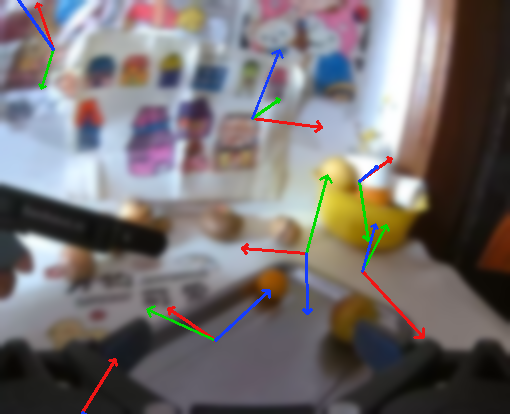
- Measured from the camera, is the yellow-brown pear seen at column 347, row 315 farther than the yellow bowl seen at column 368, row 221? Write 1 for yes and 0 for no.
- 0
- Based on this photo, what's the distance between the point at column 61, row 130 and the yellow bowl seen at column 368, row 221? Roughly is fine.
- About 0.48 m
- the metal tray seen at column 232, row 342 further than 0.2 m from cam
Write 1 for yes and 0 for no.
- 1
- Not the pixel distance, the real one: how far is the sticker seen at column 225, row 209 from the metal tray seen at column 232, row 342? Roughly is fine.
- About 0.22 m
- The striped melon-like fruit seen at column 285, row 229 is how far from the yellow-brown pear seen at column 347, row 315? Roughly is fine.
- About 0.20 m
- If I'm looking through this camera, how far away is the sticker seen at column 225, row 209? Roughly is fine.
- About 0.46 m
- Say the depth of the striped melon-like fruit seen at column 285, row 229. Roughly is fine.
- About 0.46 m
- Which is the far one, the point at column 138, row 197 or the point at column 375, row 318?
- The point at column 138, row 197
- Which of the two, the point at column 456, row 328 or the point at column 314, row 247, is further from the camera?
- The point at column 314, row 247
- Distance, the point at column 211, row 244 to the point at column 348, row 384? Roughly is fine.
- About 0.28 m
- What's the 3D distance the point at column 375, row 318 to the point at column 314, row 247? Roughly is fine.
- About 0.21 m
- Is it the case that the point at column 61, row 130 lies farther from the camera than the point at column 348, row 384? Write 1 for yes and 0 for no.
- 1
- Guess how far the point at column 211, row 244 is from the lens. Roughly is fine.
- About 0.45 m
